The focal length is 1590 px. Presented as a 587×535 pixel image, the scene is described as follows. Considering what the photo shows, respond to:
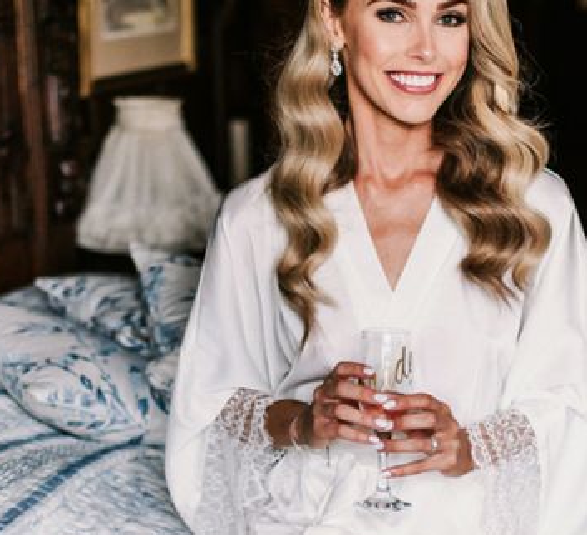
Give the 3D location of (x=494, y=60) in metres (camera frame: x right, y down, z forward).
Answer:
(0.35, -0.36, 2.71)

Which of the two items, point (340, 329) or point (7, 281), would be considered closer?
point (340, 329)

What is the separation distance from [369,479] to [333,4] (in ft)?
2.65

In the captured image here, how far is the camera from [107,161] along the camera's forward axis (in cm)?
423

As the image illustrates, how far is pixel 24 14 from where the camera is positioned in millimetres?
3993

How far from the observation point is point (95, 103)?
4.34 m

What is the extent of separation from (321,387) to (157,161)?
1.94 m

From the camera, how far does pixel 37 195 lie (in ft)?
13.4

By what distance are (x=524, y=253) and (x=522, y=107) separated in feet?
11.8

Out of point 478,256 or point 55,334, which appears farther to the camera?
point 55,334

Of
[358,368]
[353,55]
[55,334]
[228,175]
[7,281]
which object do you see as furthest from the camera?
[228,175]

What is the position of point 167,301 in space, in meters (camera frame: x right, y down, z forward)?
(-0.26, 0.07, 3.35)

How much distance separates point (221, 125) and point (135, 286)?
1.77 metres

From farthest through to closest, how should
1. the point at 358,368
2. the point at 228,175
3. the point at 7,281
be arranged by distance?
the point at 228,175
the point at 7,281
the point at 358,368

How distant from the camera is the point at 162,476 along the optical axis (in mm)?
3039

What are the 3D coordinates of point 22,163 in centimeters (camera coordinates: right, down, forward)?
(-68, -26, 402)

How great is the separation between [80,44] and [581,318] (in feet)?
6.60

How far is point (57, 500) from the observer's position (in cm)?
277

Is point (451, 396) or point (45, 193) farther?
point (45, 193)

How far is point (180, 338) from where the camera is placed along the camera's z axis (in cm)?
330

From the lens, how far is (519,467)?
2568 millimetres

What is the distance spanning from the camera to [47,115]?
4110mm

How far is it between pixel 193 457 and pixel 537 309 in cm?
65
